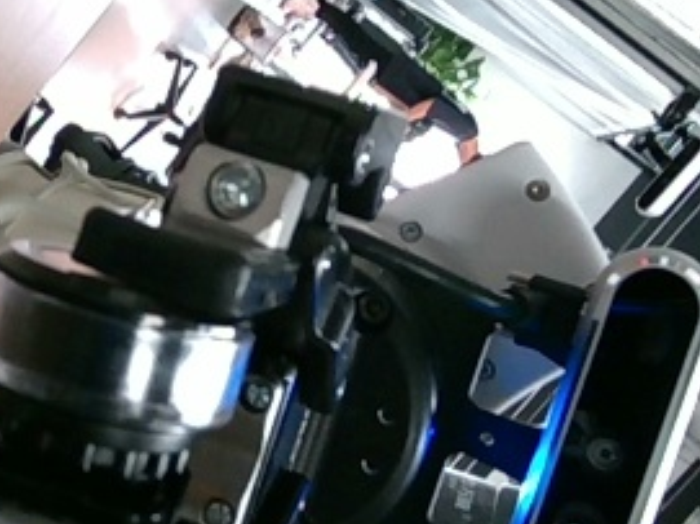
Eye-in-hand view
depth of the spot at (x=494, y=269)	281 mm.
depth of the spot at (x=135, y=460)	163 mm.
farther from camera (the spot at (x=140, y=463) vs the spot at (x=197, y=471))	The spot at (x=197, y=471).
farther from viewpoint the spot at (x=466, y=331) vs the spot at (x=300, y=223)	The spot at (x=466, y=331).
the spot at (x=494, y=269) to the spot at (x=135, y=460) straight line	141 mm.
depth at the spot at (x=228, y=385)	173 mm.
